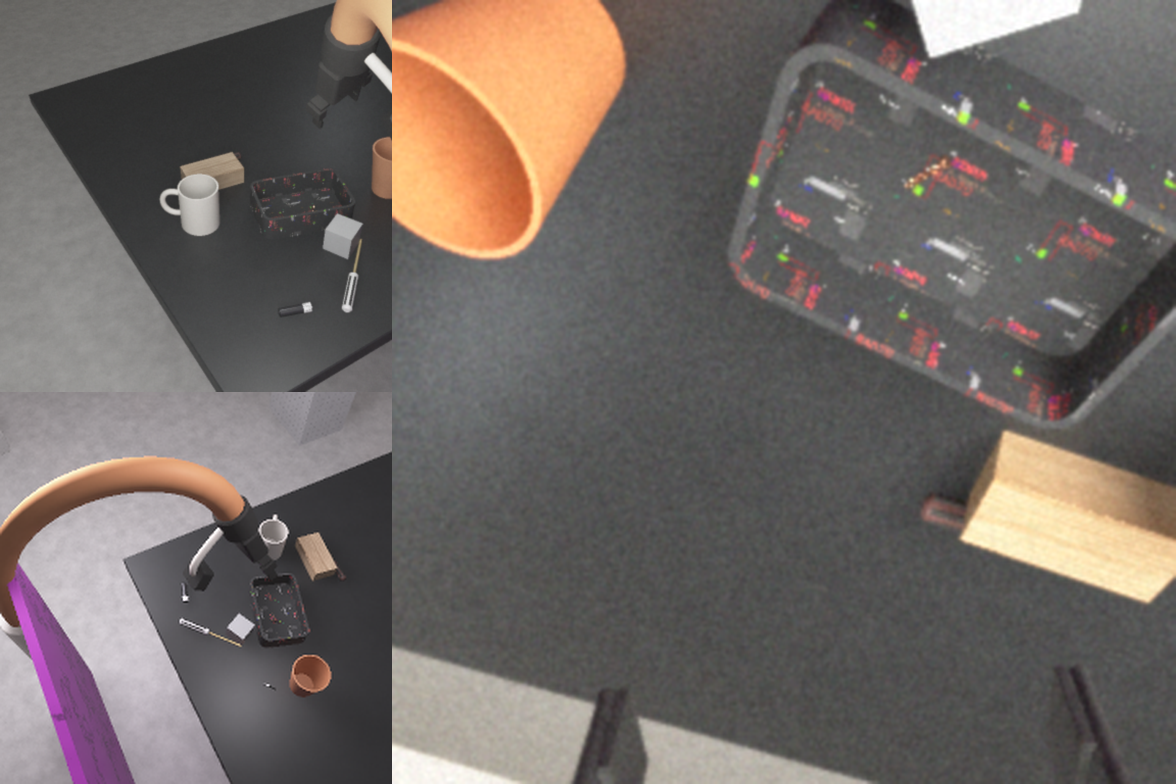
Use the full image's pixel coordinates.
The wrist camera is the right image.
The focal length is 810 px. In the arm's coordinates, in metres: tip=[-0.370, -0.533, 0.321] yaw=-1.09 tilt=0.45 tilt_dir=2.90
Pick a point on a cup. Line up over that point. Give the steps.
Cup: pixel (447, 137)
Spot straight below the gripper: (1040, 28)
Error right in the image ≈ -0.220 m
Error up in the image ≈ -0.037 m
Image right, in the arm's axes = (cos(yaw), sin(yaw)) = (cos(-1.09), sin(-1.09)) = (0.462, -0.887)
Image up, in the arm's axes = (-sin(yaw), cos(yaw)) = (0.887, 0.462)
Move = error right × image right + error up × image up = -0.220 × (0.462, -0.887) + (-0.037) × (0.887, 0.462) = (-0.134, 0.178) m
Goal = tip + move = (-0.370, -0.533) + (-0.134, 0.178) = (-0.504, -0.355) m
Length of the move = √((-0.134)² + 0.178²) = 0.223 m
Lined up to begin with (within 0.02 m)? 0.223 ≥ 0.02, so no
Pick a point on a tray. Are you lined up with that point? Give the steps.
Tray: pixel (973, 231)
Spot straight below the gripper: (1040, 28)
Error right in the image ≈ -0.015 m
Error up in the image ≈ -0.082 m
Image right, in the arm's axes = (cos(yaw), sin(yaw)) = (cos(-1.09), sin(-1.09)) = (0.462, -0.887)
Image up, in the arm's axes = (-sin(yaw), cos(yaw)) = (0.887, 0.462)
Move = error right × image right + error up × image up = -0.015 × (0.462, -0.887) + (-0.082) × (0.887, 0.462) = (-0.080, -0.025) m
Goal = tip + move = (-0.370, -0.533) + (-0.080, -0.025) = (-0.450, -0.558) m
Length of the move = √((-0.080)² + (-0.025)²) = 0.084 m
Lined up (within 0.02 m)? 0.084 ≥ 0.02, so no
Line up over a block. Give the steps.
Block: pixel (1082, 516)
Spot straight below the gripper: (1040, 28)
Error right in the image ≈ 0.062 m
Error up in the image ≈ -0.220 m
Image right, in the arm's axes = (cos(yaw), sin(yaw)) = (cos(-1.09), sin(-1.09)) = (0.462, -0.887)
Image up, in the arm's axes = (-sin(yaw), cos(yaw)) = (0.887, 0.462)
Move = error right × image right + error up × image up = 0.062 × (0.462, -0.887) + (-0.220) × (0.887, 0.462) = (-0.166, -0.157) m
Goal = tip + move = (-0.370, -0.533) + (-0.166, -0.157) = (-0.536, -0.690) m
Length of the move = √((-0.166)² + (-0.157)²) = 0.228 m
Lined up to begin with (within 0.02 m)? 0.228 ≥ 0.02, so no
